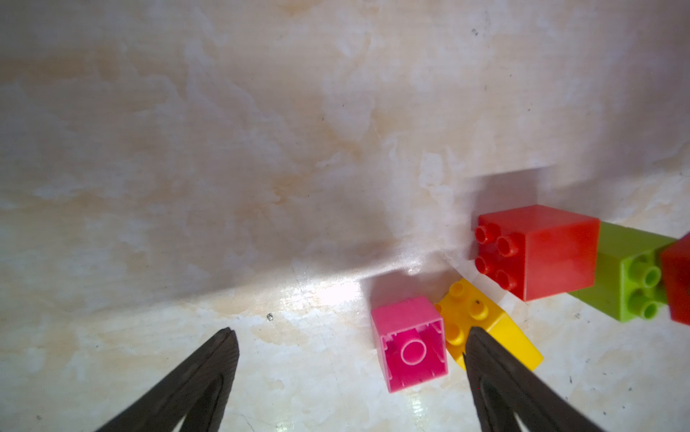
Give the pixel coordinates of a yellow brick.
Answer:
(482, 321)

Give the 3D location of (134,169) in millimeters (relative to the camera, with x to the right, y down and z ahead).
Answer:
(-92, -15, 104)

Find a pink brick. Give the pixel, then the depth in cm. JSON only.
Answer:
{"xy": [409, 344], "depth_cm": 11.8}

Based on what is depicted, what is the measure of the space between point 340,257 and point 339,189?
0.110 ft

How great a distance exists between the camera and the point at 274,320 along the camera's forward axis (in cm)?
12.8

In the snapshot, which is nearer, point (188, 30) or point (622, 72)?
point (188, 30)

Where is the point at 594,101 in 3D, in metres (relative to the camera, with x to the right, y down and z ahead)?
(0.138, -0.055, 0.134)

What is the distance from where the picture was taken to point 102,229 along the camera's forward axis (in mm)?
107

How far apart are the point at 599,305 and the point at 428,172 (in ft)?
0.356

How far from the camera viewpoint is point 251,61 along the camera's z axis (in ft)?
0.342

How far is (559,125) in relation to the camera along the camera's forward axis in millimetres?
134

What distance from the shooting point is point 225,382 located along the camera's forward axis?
0.090 metres

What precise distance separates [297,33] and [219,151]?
0.194 ft

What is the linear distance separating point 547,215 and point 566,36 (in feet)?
0.287

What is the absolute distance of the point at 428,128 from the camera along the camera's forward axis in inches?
4.80

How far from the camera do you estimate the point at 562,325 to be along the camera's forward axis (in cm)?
16.1

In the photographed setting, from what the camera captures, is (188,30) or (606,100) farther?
(606,100)

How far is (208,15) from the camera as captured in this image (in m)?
0.099
